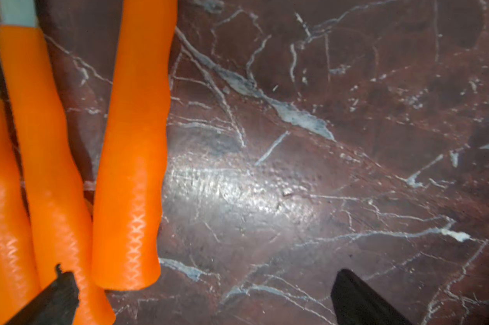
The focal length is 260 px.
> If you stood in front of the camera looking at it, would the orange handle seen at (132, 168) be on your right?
yes
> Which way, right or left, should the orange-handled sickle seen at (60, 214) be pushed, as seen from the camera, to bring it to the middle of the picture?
right
